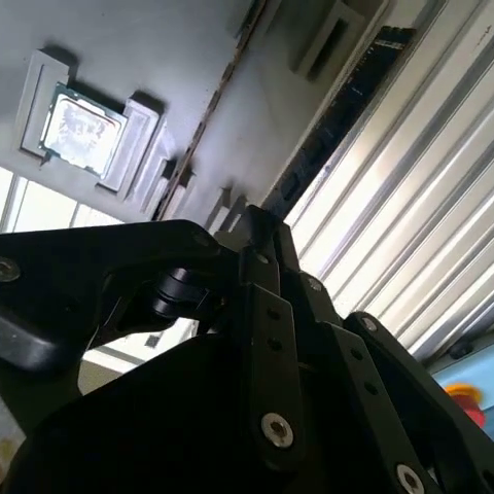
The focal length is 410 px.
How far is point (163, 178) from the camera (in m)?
0.228
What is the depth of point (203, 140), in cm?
22.3
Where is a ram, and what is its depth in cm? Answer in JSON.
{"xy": [331, 122], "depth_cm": 14.1}
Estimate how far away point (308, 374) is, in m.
0.087
